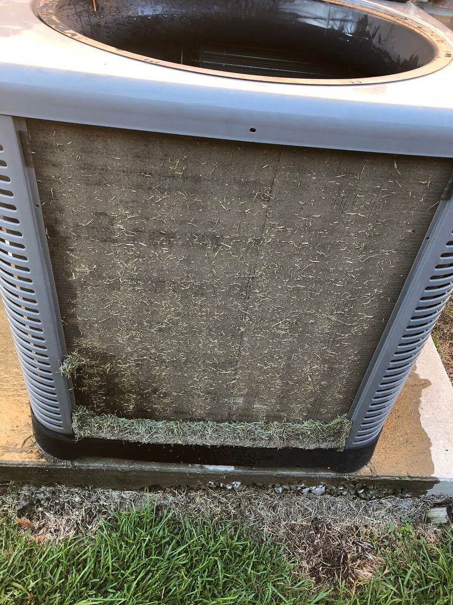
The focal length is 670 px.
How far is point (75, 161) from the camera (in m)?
1.093
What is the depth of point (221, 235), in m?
1.161
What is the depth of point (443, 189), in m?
1.119
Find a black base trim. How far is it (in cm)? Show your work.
Pixel: (203, 452)
Endpoints: (36, 440), (367, 460)
Apparent size = sqrt((367 - 36)**2 + (460 - 440)**2) = 332 px
Actual size ~ 74.0 cm
Depth = focal length * actual size / apparent size = 670 * 74.0 / 332 = 149.3 cm
